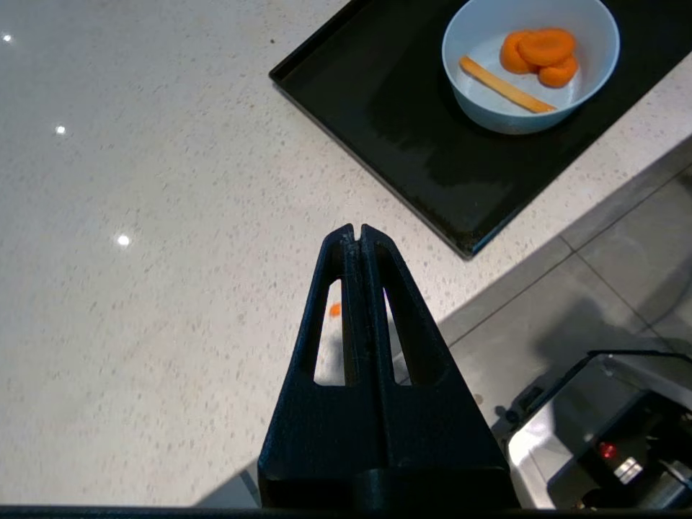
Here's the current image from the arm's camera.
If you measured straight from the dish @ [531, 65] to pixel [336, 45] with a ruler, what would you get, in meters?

0.170 meters

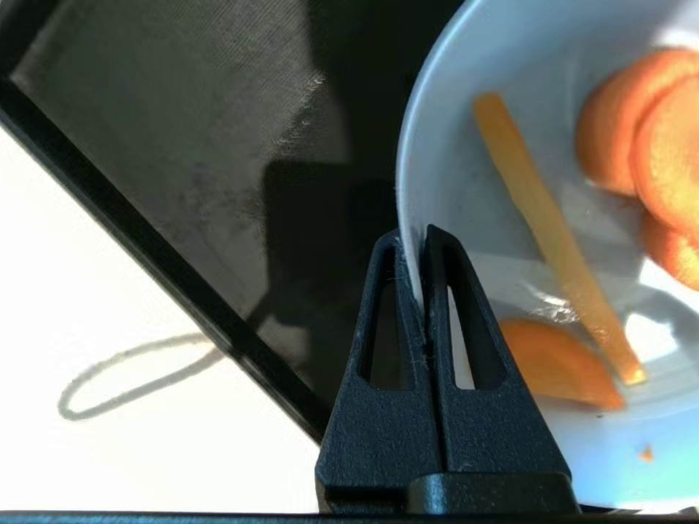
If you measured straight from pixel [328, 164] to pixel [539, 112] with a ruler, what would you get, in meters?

0.063 meters

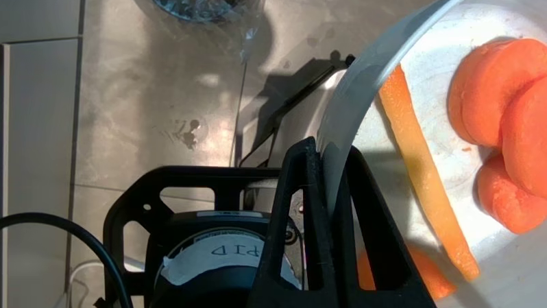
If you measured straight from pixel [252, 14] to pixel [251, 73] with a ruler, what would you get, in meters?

0.255 meters

